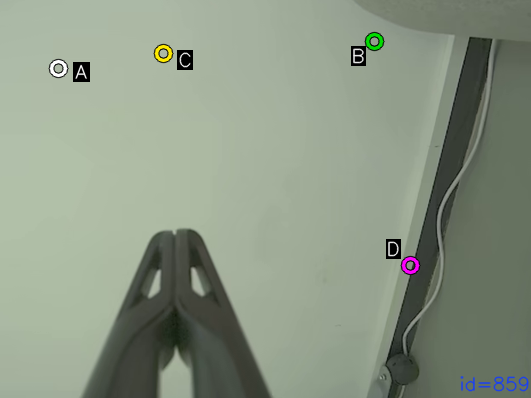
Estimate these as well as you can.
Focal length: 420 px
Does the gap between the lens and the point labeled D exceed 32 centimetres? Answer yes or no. yes
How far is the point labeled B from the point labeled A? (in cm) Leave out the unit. 41.4
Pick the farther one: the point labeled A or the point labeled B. point labeled B
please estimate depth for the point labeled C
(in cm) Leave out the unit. 53.1
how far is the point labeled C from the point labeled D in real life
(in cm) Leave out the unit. 53.1
